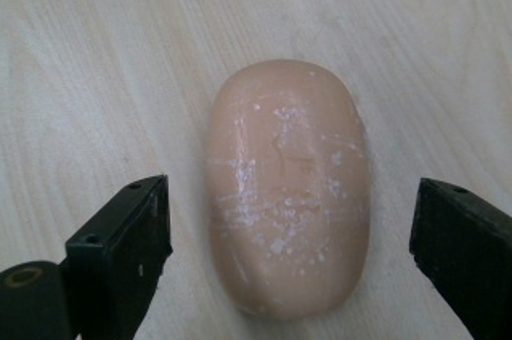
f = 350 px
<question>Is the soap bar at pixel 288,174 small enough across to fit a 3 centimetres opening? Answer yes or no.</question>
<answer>no</answer>
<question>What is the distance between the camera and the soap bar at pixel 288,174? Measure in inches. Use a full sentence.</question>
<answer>The soap bar at pixel 288,174 is at a depth of 4.5 inches.</answer>
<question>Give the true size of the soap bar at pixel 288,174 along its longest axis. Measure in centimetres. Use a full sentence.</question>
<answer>The estimated length of the soap bar at pixel 288,174 is 9.1 centimetres.</answer>
